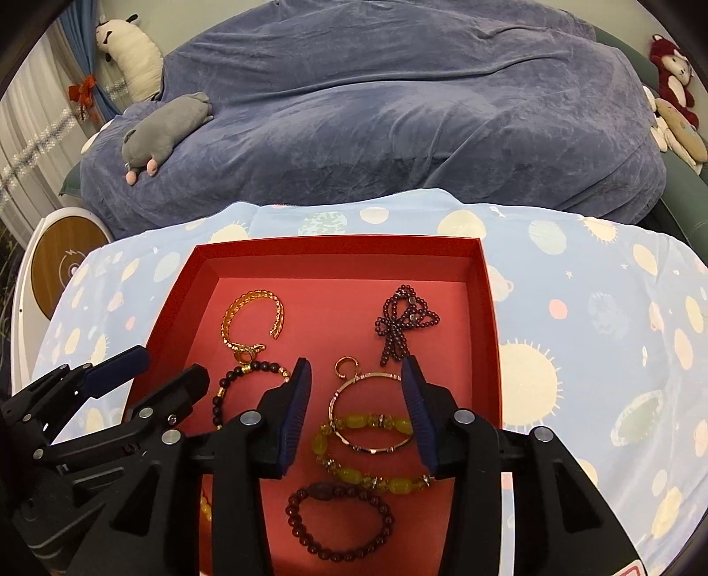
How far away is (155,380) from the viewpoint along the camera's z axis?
170 mm

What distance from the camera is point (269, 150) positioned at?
61.6 cm

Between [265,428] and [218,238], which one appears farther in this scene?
[218,238]

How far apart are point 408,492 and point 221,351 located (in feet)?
0.582

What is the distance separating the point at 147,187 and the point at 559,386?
1.120 meters

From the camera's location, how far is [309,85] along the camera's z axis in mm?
776

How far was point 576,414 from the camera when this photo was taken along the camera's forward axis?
13.4 centimetres

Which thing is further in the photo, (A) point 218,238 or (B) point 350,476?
(A) point 218,238

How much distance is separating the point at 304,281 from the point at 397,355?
10.4 cm

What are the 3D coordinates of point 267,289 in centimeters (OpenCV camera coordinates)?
(-7.8, -0.7, 23.6)

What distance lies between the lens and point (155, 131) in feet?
2.047

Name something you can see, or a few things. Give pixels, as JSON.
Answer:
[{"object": "thin rose-gold hoop", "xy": [371, 412]}]

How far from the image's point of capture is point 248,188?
68.7 cm

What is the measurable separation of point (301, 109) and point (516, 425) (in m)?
0.846

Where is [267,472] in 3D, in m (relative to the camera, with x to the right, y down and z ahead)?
(-0.025, 0.050, 0.065)

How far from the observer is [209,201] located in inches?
28.53

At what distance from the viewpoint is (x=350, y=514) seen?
12.9 centimetres

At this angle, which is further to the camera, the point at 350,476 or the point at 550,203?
the point at 550,203
